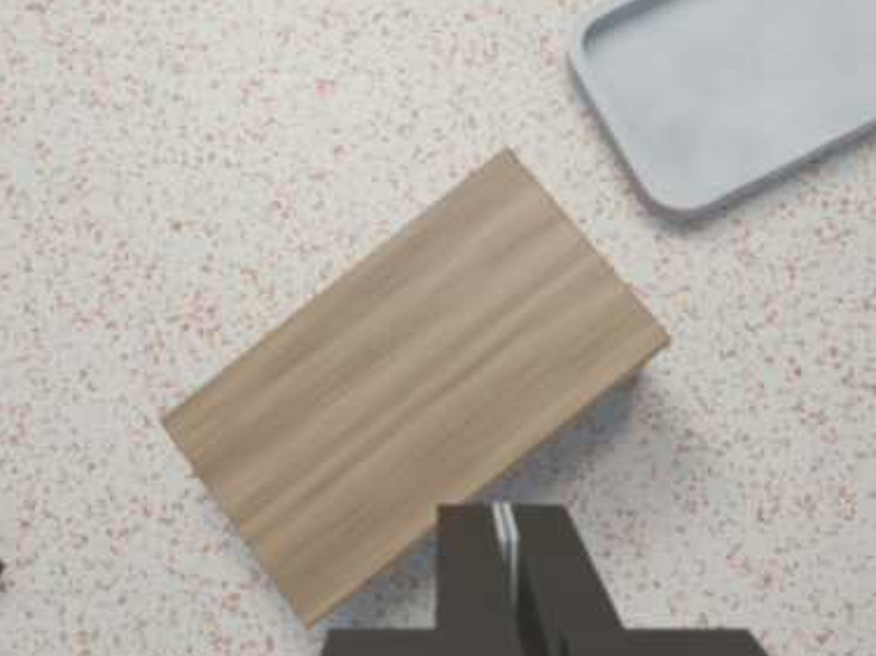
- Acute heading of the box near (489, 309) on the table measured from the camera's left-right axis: 38 deg
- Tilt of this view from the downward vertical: 12 deg
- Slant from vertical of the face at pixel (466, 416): 90 deg
